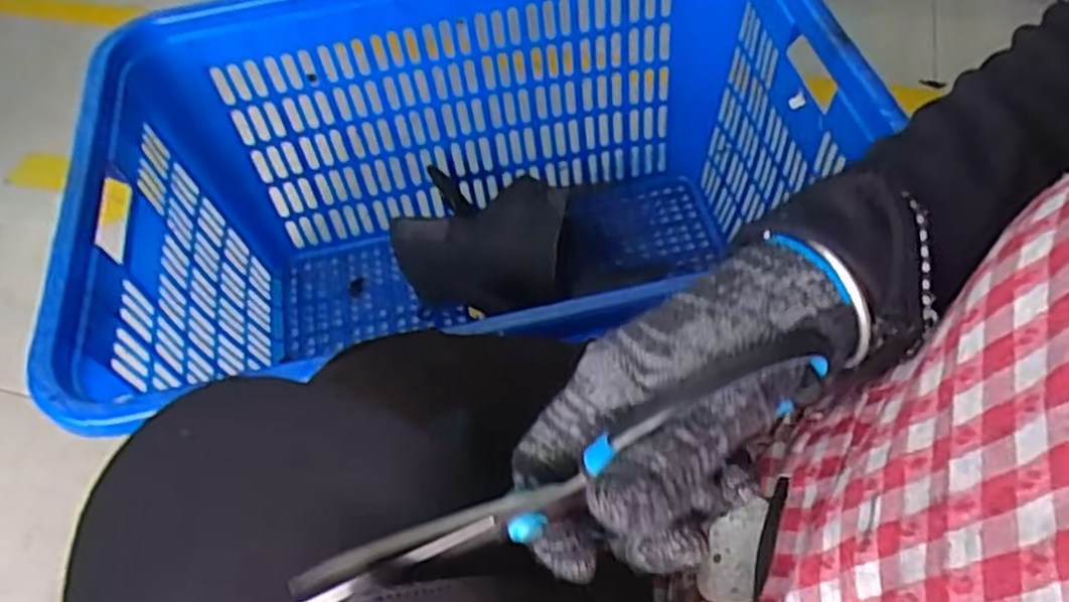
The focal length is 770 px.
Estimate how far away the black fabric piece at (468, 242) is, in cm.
94.3
